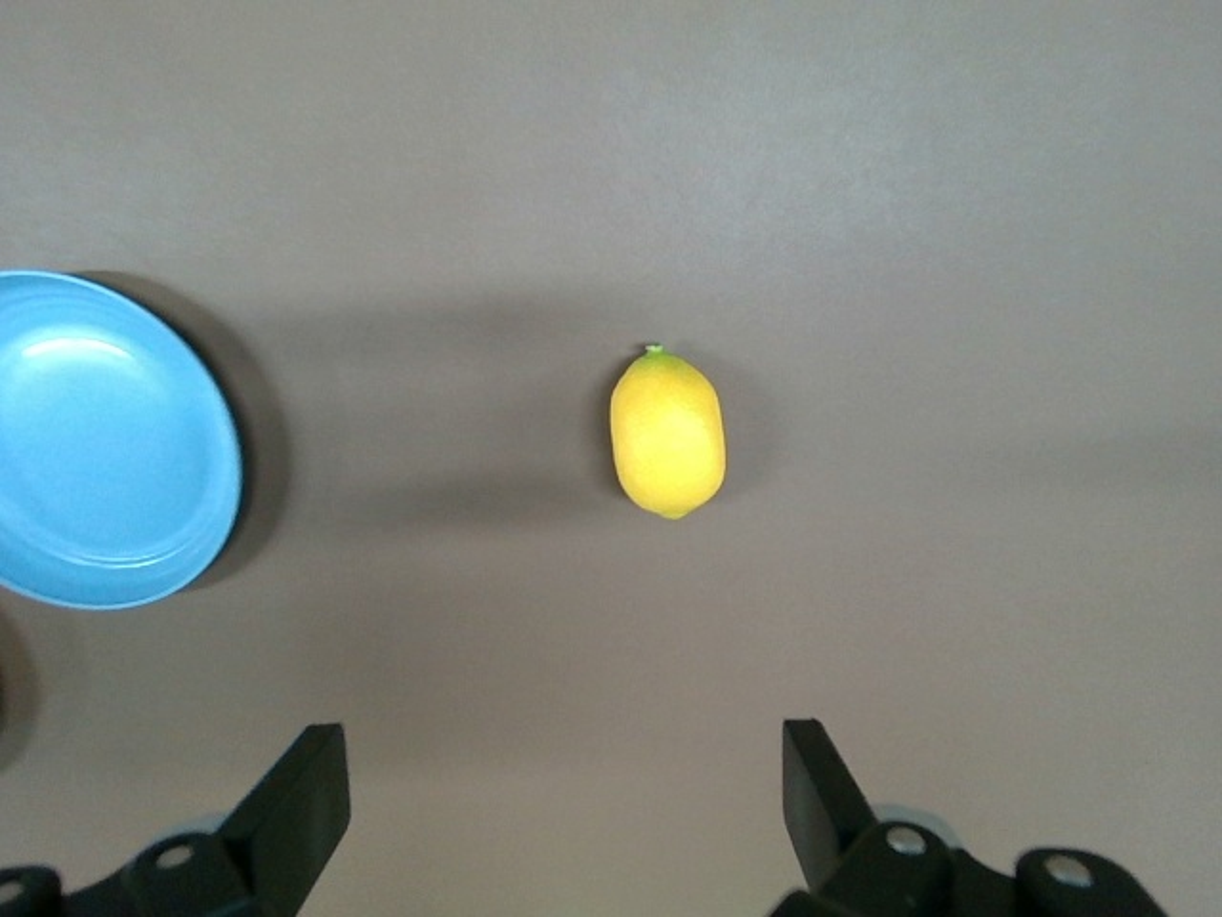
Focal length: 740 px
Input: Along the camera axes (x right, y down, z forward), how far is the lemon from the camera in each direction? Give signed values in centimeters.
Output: [2.5, -1.5, 36.5]
